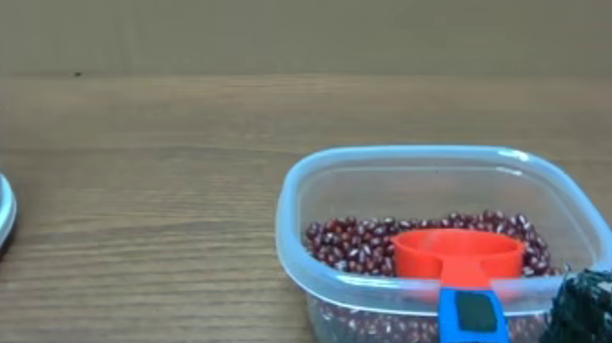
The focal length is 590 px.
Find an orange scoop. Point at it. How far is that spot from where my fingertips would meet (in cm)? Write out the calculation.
Where the fingertips would meet: pixel (266, 308), depth ~ 9.5 cm
Orange scoop: pixel (440, 258), depth ~ 27.4 cm
Forward = object depth - fingertip depth = 27.4 - 9.5 = 17.9 cm
Right of the fingertips ~ 8.0 cm
Down from the fingertips ~ 4.3 cm
Straight-line distance = sqrt(forward**2 + right**2 + down**2) = sqrt(17.9**2 + 8.0**2 + 4.3**2) = 20.1 cm
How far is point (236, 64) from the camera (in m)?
0.64
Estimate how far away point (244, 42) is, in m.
0.63
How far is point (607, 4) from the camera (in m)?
0.59
